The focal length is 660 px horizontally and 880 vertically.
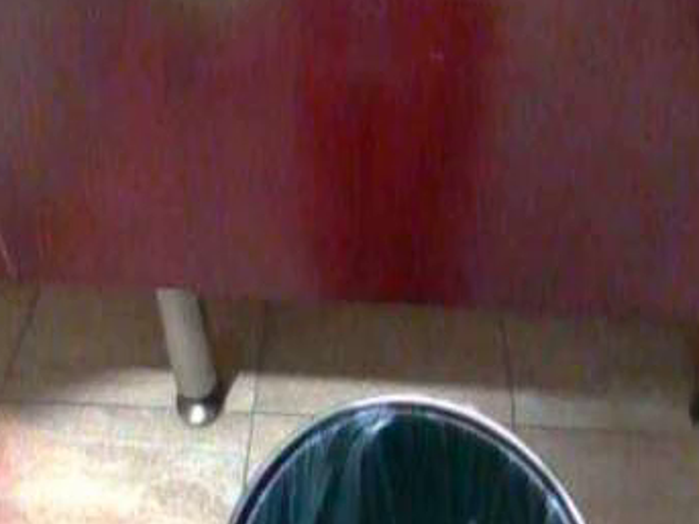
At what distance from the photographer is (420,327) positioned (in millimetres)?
867

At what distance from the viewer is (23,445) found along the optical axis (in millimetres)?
748

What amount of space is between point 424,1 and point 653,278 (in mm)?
291

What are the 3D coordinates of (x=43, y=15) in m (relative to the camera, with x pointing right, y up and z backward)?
(-0.211, 0.126, -0.470)

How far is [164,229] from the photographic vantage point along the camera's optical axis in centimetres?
57.6

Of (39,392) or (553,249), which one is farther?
(39,392)

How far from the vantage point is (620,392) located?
0.813 metres

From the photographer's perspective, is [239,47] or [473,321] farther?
[473,321]

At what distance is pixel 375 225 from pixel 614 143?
7.61 inches

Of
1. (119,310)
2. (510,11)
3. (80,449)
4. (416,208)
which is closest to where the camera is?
(510,11)

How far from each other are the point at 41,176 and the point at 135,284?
108mm

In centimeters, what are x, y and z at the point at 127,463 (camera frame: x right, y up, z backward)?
(-25.2, -17.2, -73.9)

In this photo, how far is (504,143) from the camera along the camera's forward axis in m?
0.516

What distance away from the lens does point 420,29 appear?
0.469 m

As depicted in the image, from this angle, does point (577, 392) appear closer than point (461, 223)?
No

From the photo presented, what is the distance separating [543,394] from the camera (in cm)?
81.0

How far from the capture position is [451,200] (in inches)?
21.63

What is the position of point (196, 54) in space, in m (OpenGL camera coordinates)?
(-0.109, 0.110, -0.484)

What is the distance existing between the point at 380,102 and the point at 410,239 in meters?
0.107

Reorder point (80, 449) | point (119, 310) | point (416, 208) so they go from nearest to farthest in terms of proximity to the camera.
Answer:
point (416, 208), point (80, 449), point (119, 310)

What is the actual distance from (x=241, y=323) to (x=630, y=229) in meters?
0.490

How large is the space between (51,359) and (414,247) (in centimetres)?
50.4

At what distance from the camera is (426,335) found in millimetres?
860
